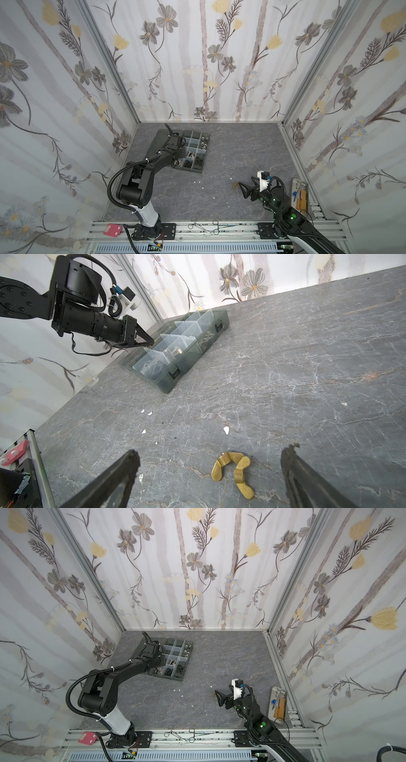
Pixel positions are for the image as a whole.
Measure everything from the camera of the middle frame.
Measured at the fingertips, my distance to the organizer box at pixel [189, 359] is 30.6 cm.
